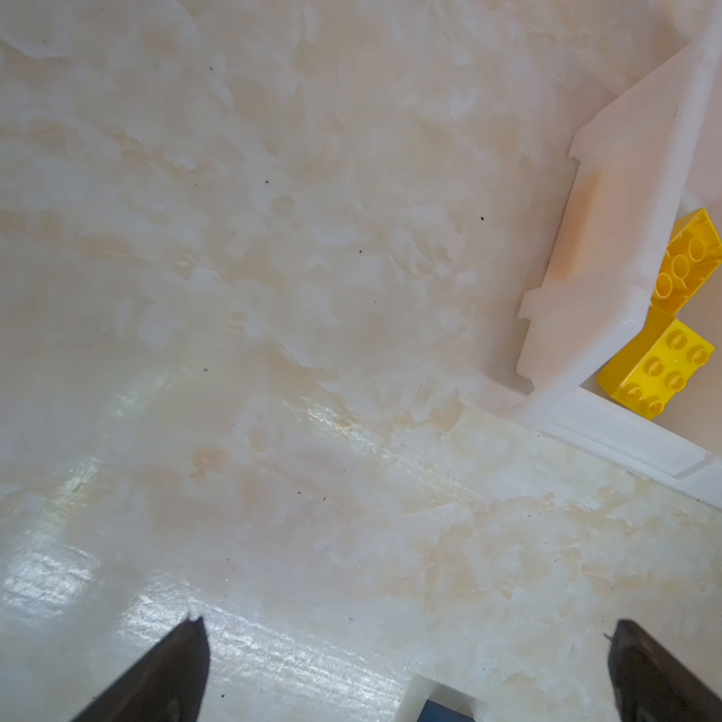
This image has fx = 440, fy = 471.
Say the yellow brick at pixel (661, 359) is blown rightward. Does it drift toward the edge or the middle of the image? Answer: the edge
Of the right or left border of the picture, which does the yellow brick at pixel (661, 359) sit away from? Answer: left
